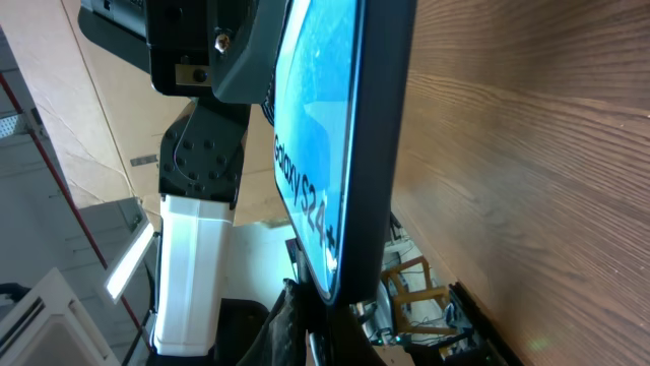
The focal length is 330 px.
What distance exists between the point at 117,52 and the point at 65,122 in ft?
2.763

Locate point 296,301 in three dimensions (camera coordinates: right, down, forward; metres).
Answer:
(-0.006, 0.029, 0.079)

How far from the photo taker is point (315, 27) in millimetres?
72

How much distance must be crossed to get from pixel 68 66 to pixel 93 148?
8.30 inches

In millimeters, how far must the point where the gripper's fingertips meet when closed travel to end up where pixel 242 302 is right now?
338

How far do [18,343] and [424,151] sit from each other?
336.1 centimetres

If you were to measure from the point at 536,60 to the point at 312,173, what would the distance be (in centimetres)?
32.5

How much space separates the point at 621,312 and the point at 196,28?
1.236 feet

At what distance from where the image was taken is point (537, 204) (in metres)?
0.345

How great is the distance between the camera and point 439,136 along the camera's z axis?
1.791 feet

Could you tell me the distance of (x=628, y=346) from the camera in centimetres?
27.7

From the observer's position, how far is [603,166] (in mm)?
260

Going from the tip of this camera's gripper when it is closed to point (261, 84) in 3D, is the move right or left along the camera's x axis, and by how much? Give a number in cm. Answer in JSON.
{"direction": "left", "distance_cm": 2.2}

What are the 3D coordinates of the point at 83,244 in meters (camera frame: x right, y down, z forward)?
(-3.082, 0.811, 4.225)

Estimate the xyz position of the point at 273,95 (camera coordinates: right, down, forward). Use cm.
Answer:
(-1.9, -3.4, 12.8)

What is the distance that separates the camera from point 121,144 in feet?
2.917

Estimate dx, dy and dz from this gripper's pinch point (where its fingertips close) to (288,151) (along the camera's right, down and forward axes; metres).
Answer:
(-0.010, -0.044, 0.004)

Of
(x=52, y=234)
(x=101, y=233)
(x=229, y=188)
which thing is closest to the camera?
(x=229, y=188)

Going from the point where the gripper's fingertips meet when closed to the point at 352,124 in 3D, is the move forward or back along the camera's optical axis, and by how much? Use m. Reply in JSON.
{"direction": "back", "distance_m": 0.040}

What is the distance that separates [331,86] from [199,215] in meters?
0.231

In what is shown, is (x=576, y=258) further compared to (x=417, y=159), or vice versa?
(x=417, y=159)

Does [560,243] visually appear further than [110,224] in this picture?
No

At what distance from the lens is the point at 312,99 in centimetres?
7.6

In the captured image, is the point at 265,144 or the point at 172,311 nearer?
the point at 172,311

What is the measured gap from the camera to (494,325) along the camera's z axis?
0.497 m

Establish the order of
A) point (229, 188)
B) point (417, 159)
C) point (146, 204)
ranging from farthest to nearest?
point (146, 204), point (417, 159), point (229, 188)

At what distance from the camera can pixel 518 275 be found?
1.342ft
